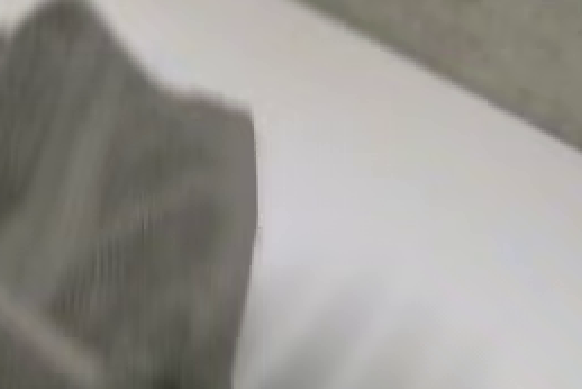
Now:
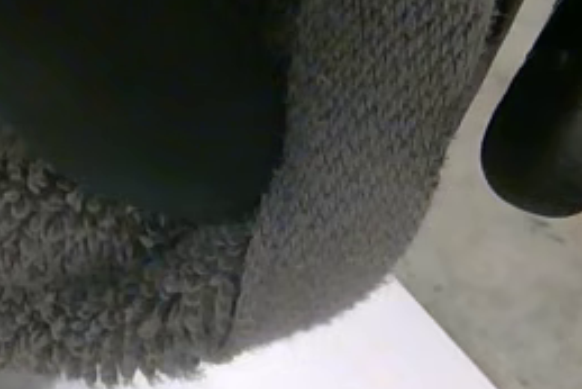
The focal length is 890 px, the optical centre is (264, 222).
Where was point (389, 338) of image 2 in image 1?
out of view
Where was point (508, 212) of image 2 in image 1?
out of view
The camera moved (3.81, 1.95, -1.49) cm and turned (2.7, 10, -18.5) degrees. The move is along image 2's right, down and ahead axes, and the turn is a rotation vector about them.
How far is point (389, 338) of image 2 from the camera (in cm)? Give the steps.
Match in image 1: out of view, so can't triangulate
Depth ≈ 57.6 cm
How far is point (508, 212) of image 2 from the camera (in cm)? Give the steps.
Match in image 1: out of view, so can't triangulate
Depth ≈ 64.7 cm
